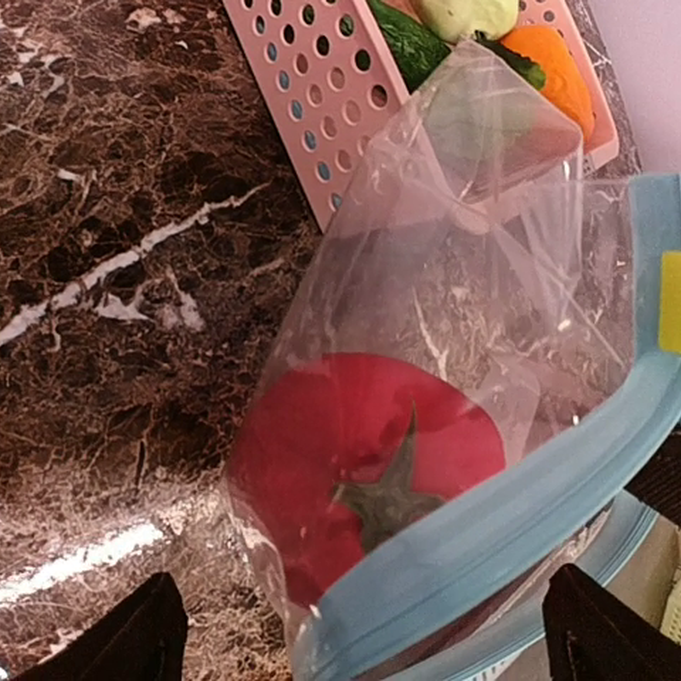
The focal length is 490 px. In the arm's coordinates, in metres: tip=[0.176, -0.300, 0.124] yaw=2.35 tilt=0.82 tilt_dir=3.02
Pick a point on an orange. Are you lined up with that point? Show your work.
Orange: pixel (539, 43)
Going straight down, the gripper lands at: (183, 492)
Gap right in the picture ≈ 0.153 m
Gap up in the picture ≈ 0.222 m
Picture right, in the arm's axes = (cos(yaw), sin(yaw)) = (cos(2.35), sin(2.35)) = (-0.703, 0.711)
Picture up, in the arm's axes = (-sin(yaw), cos(yaw)) = (-0.711, -0.703)
Move = gap right * picture right + gap up * picture up = 0.153 * (-0.703, 0.711) + 0.222 * (-0.711, -0.703) = (-0.265, -0.047) m
New position = tip + move = (0.176, -0.300) + (-0.265, -0.047) = (-0.089, -0.347) m
Length of the move = sqrt((-0.265)^2 + (-0.047)^2) = 0.269 m
Lined up (within 0.02 m)? 0.269 >= 0.02, so no
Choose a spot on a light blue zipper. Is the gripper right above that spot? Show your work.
Light blue zipper: pixel (491, 532)
Going straight down, the gripper lands at: (183, 492)
Gap right in the picture ≈ -0.009 m (measured parallel to the ground, though from here the point appears right of the landing spot)
Gap up in the picture ≈ 0.027 m (measured parallel to the ground, though from here the point appears below the landing spot)
Picture right, in the arm's axes = (cos(yaw), sin(yaw)) = (cos(2.35), sin(2.35)) = (-0.703, 0.711)
Picture up, in the arm's axes = (-sin(yaw), cos(yaw)) = (-0.711, -0.703)
Move = gap right * picture right + gap up * picture up = -0.009 * (-0.703, 0.711) + 0.027 * (-0.711, -0.703) = (-0.013, -0.025) m
New position = tip + move = (0.176, -0.300) + (-0.013, -0.025) = (0.163, -0.325) m
Length of the move = sqrt((-0.013)^2 + (-0.025)^2) = 0.028 m
Lined up (within 0.02 m)? 0.028 >= 0.02, so no
